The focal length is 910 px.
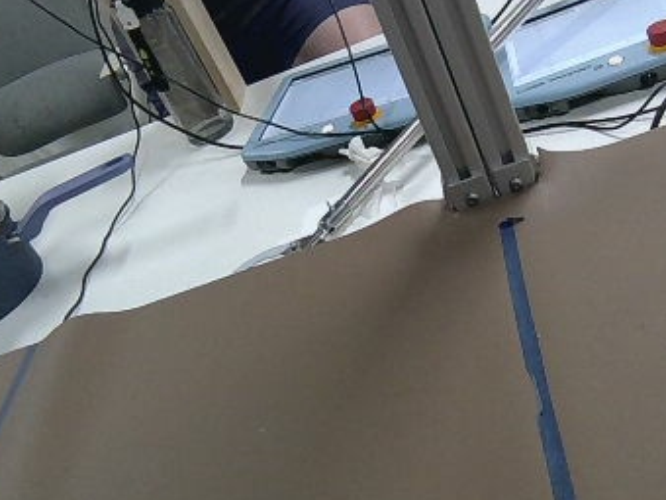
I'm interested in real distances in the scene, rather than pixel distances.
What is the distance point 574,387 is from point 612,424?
0.113ft

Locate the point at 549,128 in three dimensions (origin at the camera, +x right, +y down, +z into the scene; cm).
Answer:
(21.7, -12.2, 89.4)

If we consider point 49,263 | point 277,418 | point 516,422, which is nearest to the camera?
point 516,422

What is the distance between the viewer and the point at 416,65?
0.581 metres

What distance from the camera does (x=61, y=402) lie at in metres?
0.676

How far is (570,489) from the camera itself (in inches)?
16.53

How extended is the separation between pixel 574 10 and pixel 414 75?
0.519 meters

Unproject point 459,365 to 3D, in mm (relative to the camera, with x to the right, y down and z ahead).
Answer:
(74, 67, 522)

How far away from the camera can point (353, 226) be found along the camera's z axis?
886 mm

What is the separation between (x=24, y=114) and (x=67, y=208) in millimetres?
1316

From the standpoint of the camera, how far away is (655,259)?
0.521m

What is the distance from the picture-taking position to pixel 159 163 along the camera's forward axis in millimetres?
1247

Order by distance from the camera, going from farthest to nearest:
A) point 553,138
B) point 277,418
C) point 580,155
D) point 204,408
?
point 553,138 > point 580,155 > point 204,408 > point 277,418

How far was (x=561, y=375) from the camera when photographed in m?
0.480

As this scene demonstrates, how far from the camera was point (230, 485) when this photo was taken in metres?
0.527

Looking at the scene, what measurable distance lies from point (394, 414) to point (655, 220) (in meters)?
0.202

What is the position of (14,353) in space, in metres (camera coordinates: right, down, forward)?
(-0.259, 0.085, 0.767)

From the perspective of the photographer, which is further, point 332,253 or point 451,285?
point 332,253

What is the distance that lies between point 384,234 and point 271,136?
45.8 cm

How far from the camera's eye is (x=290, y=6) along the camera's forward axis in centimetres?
144.5

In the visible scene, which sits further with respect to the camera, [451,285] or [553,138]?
[553,138]

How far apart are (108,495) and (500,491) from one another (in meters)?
0.256

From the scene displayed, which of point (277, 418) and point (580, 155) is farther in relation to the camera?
point (580, 155)
